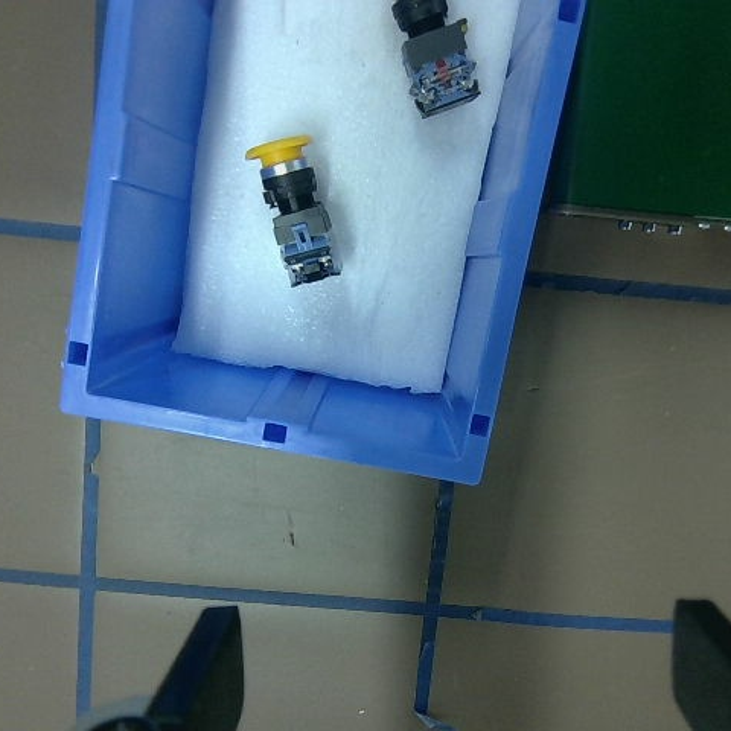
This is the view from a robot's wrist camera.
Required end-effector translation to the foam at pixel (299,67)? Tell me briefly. It's 7.0 cm to the left, 19.9 cm up and 26.3 cm forward.
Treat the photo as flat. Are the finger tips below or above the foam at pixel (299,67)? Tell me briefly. In the photo, the finger tips are below the foam at pixel (299,67).
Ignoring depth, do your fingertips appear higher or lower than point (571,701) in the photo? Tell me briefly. The fingertips are higher in the photo.
